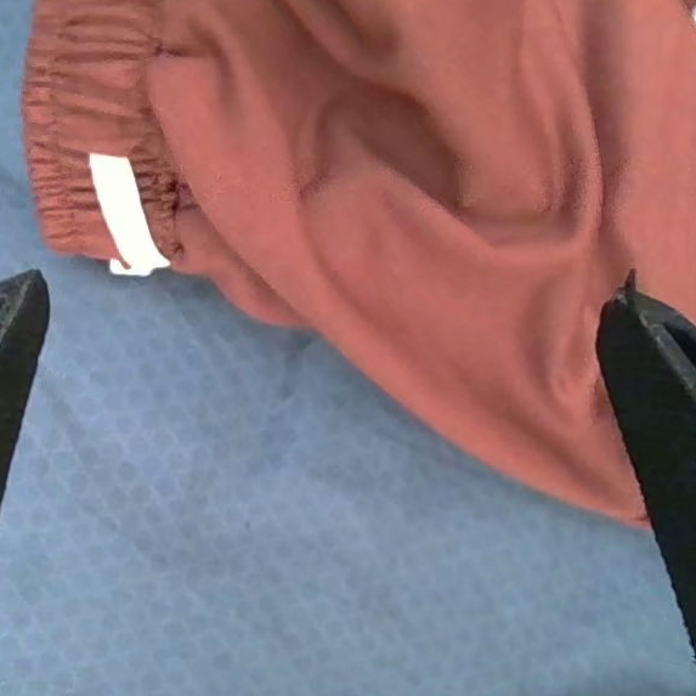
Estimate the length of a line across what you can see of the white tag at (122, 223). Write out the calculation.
True size ≈ 3.8 cm
Endpoints: (94, 153), (144, 276)
Apparent size = √((144 − 94)² + (276 − 153)²) = 133 px
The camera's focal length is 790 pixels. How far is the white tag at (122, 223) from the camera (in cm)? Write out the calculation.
Depth = focal length × true size / apparent size = 790 × 3.8 / 133 = 22.6 cm
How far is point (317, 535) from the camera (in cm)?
26.1
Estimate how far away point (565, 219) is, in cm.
22.1
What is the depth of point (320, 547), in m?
0.261
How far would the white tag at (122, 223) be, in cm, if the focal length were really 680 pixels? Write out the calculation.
Depth = focal length × true size / apparent size = 680 × 3.8 / 133 = 19.4 cm
